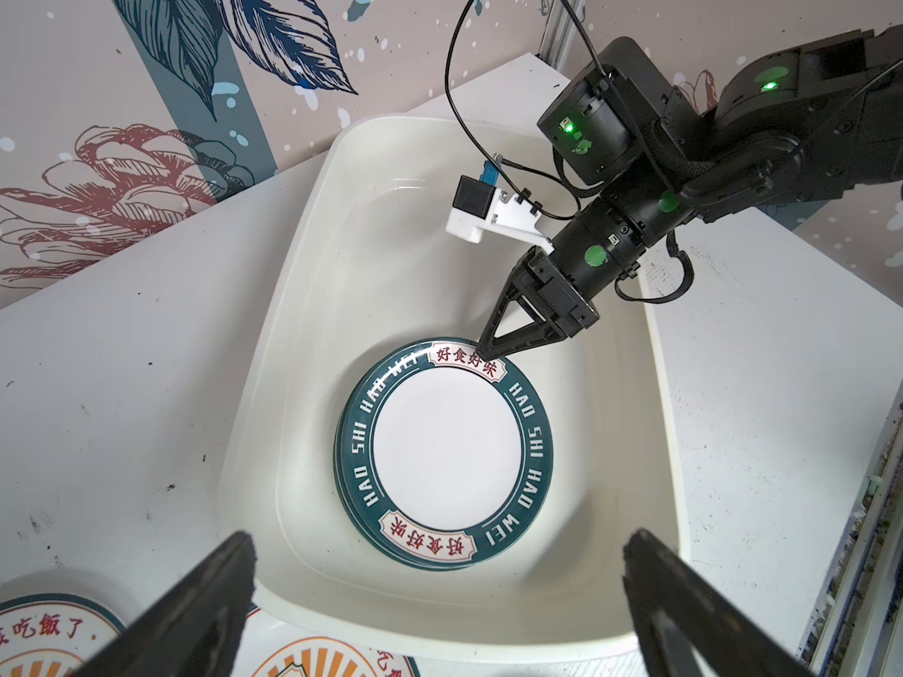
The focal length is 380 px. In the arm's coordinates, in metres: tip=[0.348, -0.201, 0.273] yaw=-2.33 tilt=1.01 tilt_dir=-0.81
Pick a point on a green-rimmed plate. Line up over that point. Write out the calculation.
Green-rimmed plate: pixel (442, 438)
Spot straight below the gripper: (408, 569)
Error right in the image ≈ 0.027 m
Error up in the image ≈ 0.096 m
Image right, in the arm's axes = (cos(yaw), sin(yaw)) = (cos(-2.33), sin(-2.33)) = (-0.688, -0.725)
Image up, in the arm's axes = (-sin(yaw), cos(yaw)) = (0.725, -0.688)
Move = error right × image right + error up × image up = 0.027 × (-0.688, -0.725) + 0.096 × (0.725, -0.688) = (0.051, -0.086) m
Target = tip + move = (0.348, -0.201) + (0.051, -0.086) = (0.399, -0.287) m
Length of the move = √(0.051² + (-0.086)²) = 0.100 m
Already lined up (within 0.02 m)? 0.100 ≥ 0.02, so no
